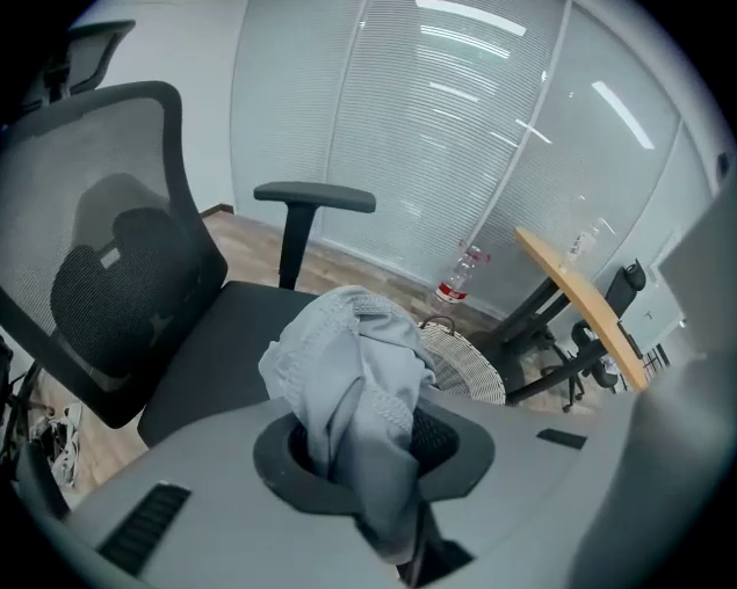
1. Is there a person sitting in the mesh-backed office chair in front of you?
No, nobody is sitting there.
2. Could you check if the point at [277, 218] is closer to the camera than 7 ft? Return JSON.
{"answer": true}
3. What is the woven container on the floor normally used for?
It is normally used for holding or storing items such as laundry.
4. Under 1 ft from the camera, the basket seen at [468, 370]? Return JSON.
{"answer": false}
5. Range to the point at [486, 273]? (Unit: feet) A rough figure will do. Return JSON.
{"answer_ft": 4}
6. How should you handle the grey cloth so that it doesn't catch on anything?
Hold it firmly in a bunched fold and lift it clear of the chair before moving it, so no loose part drags or snags.
